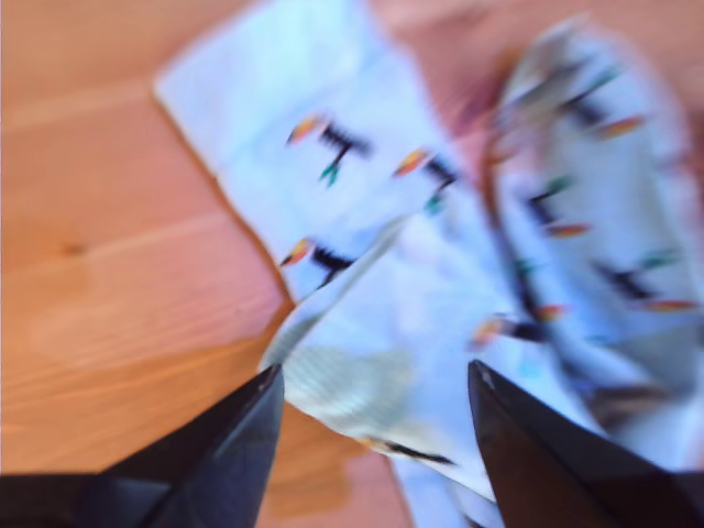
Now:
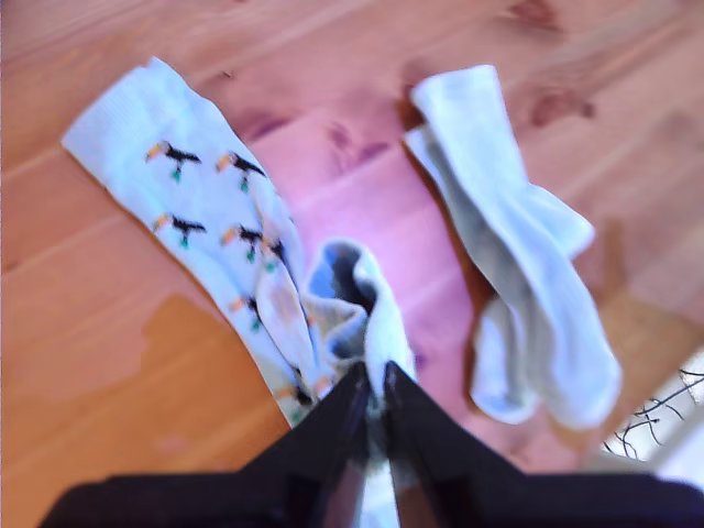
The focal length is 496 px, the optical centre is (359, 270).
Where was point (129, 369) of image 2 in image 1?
hidden
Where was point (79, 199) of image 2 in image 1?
[170, 183]
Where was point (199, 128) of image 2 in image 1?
[381, 99]
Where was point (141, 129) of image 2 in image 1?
[293, 84]
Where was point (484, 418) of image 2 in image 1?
out of view
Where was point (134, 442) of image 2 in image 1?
out of view
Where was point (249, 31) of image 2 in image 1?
out of view
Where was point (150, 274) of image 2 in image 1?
[258, 327]
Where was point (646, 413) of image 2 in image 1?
out of view
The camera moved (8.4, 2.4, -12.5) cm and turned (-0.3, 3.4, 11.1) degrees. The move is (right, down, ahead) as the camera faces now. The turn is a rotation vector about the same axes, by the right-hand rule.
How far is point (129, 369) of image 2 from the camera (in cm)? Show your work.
In image 1: hidden, so can't triangulate
Depth by eye ≈ 29.2 cm
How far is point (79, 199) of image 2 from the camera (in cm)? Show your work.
In image 1: (170, 183)
Lens distortion: small
Corrected for the turn = (170, 183) rotated by (0.3, -3.4, -11.1) degrees = (121, 220)
Disparity in x = 121 − 79 = 42 px
Pixels from centre = 121 − 359 = -238 px
Depth = (focal length × move right − pixels from centre × move ahead) / disparity = (496 × 8.4 − (-238) × (-12.5)) / 42 = (4166.4 − 2975) / 42 = 1191.4 / 42 = 28.4 cm
